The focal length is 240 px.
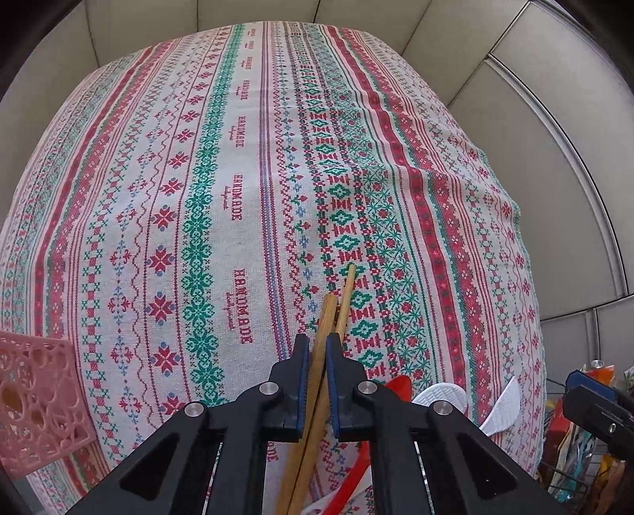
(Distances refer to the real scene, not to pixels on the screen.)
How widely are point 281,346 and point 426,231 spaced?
5.20 inches

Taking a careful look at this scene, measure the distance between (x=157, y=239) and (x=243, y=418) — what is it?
0.120m

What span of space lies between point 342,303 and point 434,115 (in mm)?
272

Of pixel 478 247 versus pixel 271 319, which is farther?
pixel 478 247

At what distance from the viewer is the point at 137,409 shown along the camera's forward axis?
0.099 metres

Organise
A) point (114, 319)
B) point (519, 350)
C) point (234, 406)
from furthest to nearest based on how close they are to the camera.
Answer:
point (519, 350), point (114, 319), point (234, 406)

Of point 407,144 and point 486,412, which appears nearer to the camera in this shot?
point 486,412

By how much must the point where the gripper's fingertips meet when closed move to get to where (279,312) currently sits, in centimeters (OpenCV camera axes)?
(-2.1, -1.6, 0.3)

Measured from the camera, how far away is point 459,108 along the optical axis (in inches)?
22.08

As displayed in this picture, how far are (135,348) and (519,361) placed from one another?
307 mm

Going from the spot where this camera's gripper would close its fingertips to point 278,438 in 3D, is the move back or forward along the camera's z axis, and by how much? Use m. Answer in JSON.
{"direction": "back", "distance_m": 0.063}

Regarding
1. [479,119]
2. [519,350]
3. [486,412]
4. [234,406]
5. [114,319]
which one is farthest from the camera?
[479,119]

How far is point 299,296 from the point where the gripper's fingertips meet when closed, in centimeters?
2.8

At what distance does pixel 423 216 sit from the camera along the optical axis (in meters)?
0.173

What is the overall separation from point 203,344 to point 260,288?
45 mm

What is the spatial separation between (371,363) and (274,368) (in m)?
0.067

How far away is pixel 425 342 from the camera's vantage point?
0.148m

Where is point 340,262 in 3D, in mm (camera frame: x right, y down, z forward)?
(14, -10, 150)

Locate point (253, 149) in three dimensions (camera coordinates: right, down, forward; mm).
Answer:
(-50, -99, 164)

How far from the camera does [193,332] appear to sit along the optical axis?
0.120 meters

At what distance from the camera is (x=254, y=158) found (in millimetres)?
162

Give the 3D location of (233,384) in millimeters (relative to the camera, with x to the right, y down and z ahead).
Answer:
(-46, 57, 118)

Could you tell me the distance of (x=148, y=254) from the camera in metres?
0.124

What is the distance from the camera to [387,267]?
6.13 inches

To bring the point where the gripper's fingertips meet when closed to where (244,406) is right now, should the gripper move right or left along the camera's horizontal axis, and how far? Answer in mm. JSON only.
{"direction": "left", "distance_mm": 24}

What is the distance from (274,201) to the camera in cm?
14.9
